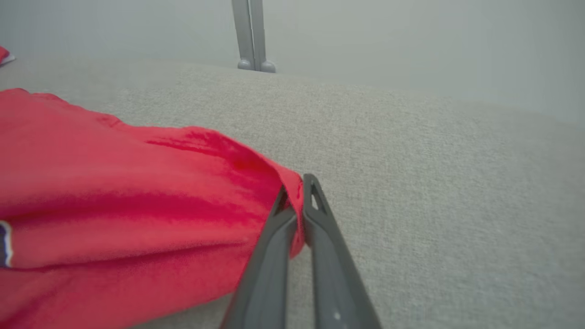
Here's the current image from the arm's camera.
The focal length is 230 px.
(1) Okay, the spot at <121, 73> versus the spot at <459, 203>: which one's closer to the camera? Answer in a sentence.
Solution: Between the spot at <121, 73> and the spot at <459, 203>, the lens is nearest to the spot at <459, 203>.
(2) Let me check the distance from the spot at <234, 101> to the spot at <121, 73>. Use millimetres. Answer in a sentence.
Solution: The direct distance between the spot at <234, 101> and the spot at <121, 73> works out to 176 mm.
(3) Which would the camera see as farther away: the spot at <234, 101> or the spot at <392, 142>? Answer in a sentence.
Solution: Seen from the camera, of the spot at <234, 101> and the spot at <392, 142> the further one is the spot at <234, 101>.
